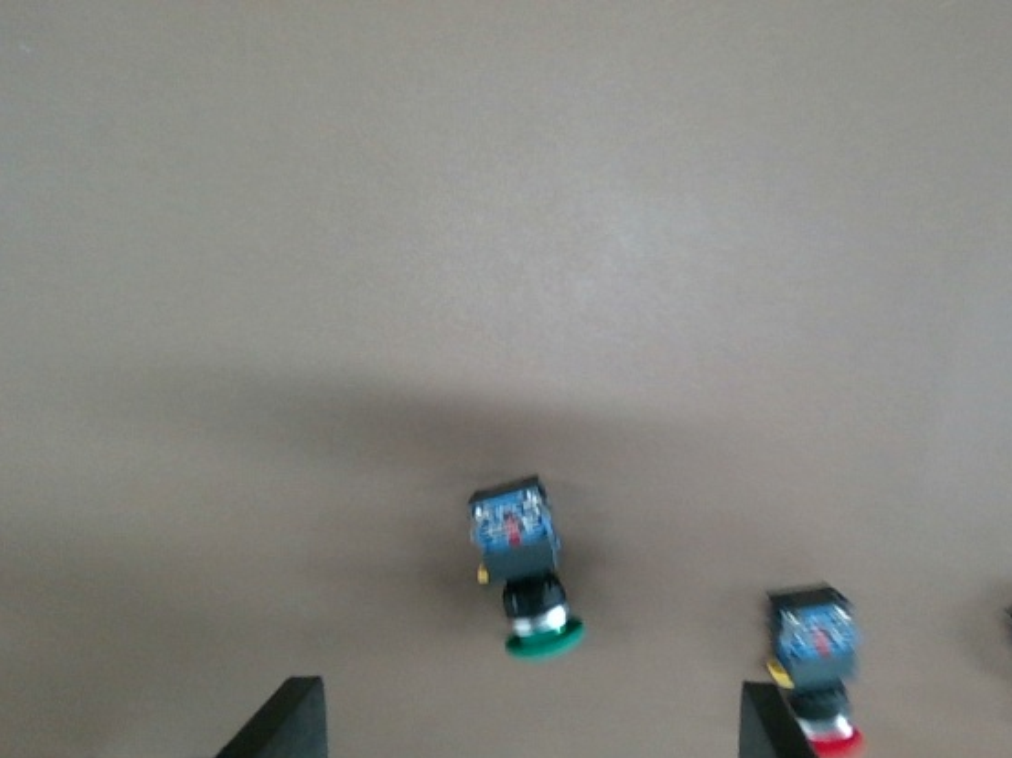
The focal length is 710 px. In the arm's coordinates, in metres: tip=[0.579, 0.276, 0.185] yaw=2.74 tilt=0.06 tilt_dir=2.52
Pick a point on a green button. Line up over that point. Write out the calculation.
Green button: at (522, 568)
Where the gripper would land: (540, 530)
Offset right in the picture: about -0.009 m
Offset up in the picture: about -0.018 m
Picture right, in the arm's axes = (cos(yaw), sin(yaw)) = (cos(2.74), sin(2.74)) = (-0.920, 0.391)
Picture up, in the arm's axes = (-sin(yaw), cos(yaw)) = (-0.391, -0.920)
Move = offset right * picture right + offset up * picture up = -0.009 * (-0.920, 0.391) + (-0.018) * (-0.391, -0.920) = (0.015, 0.013) m
Goal = tip + move = (0.579, 0.276) + (0.015, 0.013) = (0.594, 0.289) m
Length of the move = sqrt(0.015^2 + 0.013^2) = 0.01985 m
Lined up already (within 0.02 m)? 0.01985 < 0.02, so yes
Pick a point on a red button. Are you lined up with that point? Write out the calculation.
Red button: at (815, 669)
Where the gripper would land: (540, 530)
Offset right in the picture: about 0.129 m
Offset up in the picture: about -0.073 m
Picture right, in the arm's axes = (cos(yaw), sin(yaw)) = (cos(2.74), sin(2.74)) = (-0.920, 0.391)
Picture up, in the arm's axes = (-sin(yaw), cos(yaw)) = (-0.391, -0.920)
Move = offset right * picture right + offset up * picture up = 0.129 * (-0.920, 0.391) + (-0.073) * (-0.391, -0.920) = (-0.090, 0.118) m
Goal = tip + move = (0.579, 0.276) + (-0.090, 0.118) = (0.489, 0.394) m
Length of the move = sqrt((-0.090)^2 + 0.118^2) = 0.148 m
Lined up (within 0.02 m)? 0.148 >= 0.02, so no
